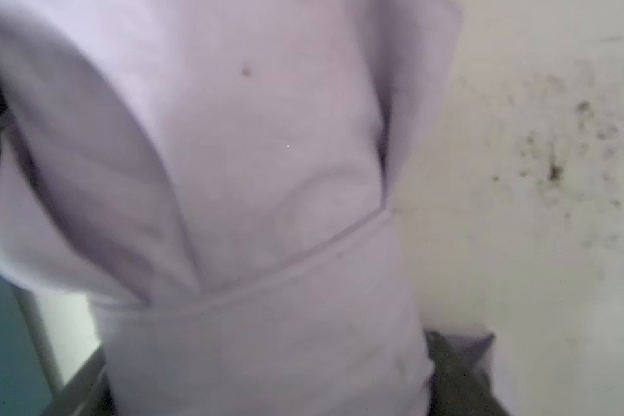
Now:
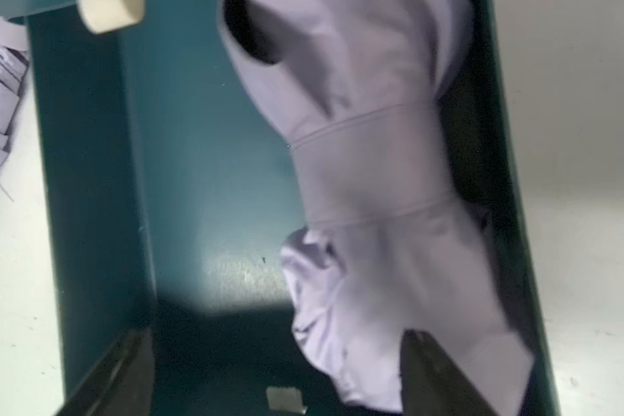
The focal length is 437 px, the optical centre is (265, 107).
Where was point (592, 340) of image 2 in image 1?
out of view
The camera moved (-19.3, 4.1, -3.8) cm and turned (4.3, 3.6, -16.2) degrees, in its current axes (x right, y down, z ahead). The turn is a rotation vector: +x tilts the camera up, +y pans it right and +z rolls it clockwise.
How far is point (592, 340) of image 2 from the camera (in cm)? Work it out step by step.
Same point in image 1: out of view, so can't triangulate
Depth by eye ≈ 16.3 cm
